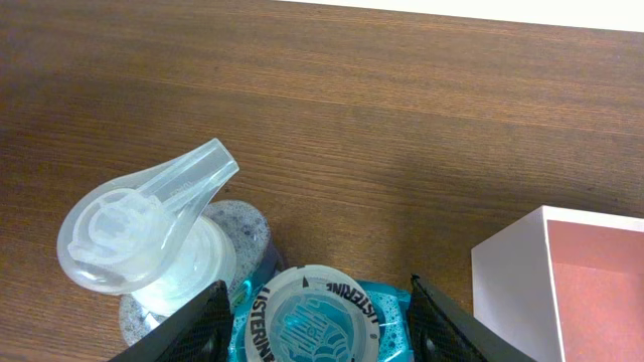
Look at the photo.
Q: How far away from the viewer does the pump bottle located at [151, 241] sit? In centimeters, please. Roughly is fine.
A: 9 centimeters or so.
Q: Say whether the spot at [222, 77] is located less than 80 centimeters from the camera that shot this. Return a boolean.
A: True
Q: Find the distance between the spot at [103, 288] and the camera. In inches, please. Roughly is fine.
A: Depth: 4 inches.
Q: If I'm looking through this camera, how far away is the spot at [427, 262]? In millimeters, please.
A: I'd say 255 millimeters.
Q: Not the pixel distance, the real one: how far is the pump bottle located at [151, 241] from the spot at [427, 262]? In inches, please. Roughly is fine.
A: I'd say 8 inches.
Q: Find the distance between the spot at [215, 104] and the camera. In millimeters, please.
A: Close to 329 millimeters.
